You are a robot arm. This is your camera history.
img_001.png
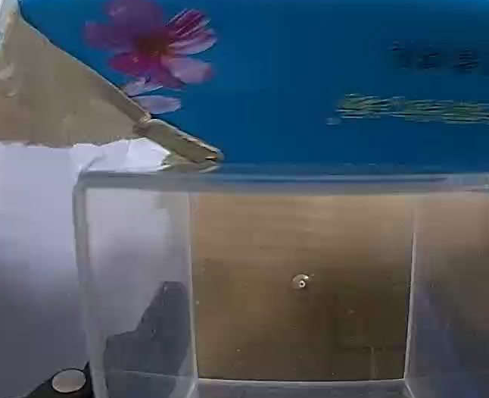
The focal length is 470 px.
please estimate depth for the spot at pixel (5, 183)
~13.9 cm.
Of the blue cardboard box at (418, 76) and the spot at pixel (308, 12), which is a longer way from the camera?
The blue cardboard box at (418, 76).
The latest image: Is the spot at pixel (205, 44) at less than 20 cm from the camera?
Yes.
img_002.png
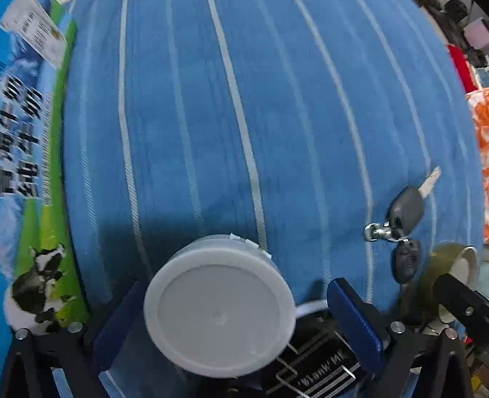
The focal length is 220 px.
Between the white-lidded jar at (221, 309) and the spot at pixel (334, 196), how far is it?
~8.4 cm.
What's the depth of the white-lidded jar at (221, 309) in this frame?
~8.0 cm.
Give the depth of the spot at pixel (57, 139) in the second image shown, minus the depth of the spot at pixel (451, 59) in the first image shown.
-4.4 cm.
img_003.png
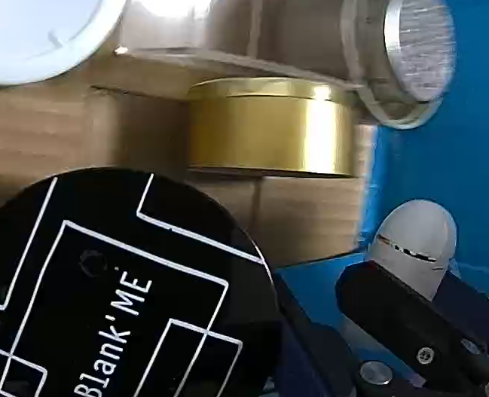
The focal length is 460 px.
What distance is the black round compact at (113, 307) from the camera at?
~8.9 cm.
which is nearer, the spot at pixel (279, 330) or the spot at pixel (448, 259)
The spot at pixel (279, 330).
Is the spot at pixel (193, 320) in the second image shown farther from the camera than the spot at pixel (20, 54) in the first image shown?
No.
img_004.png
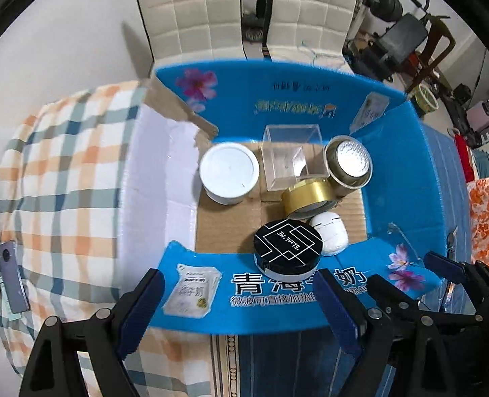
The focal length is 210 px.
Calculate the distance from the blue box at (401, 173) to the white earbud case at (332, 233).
~12.8 cm.
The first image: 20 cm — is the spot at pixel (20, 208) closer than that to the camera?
Yes.
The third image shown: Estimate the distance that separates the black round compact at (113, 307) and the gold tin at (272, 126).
~6.6 cm.
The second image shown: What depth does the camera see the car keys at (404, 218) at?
~11.7 cm.
